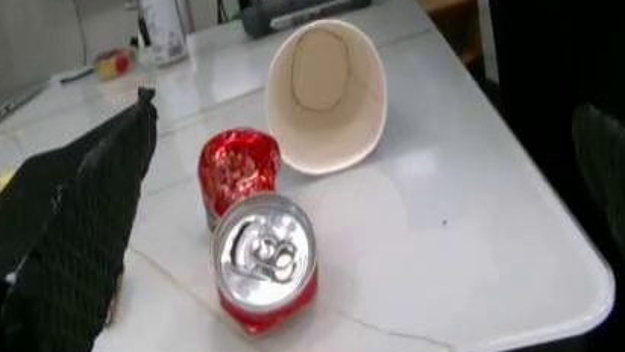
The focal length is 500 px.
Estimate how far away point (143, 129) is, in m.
0.112
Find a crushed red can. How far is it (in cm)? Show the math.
Pixel: (264, 245)
Edges: (214, 271), (315, 253)
Apparent size = √((315 − 214)² + (271 − 253)²) = 103 px
Actual size ≈ 4.8 cm
Depth = focal length × actual size / apparent size = 500 × 4.8 / 103 = 23.3 cm
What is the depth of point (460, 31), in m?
2.313
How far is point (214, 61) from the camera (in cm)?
70.2
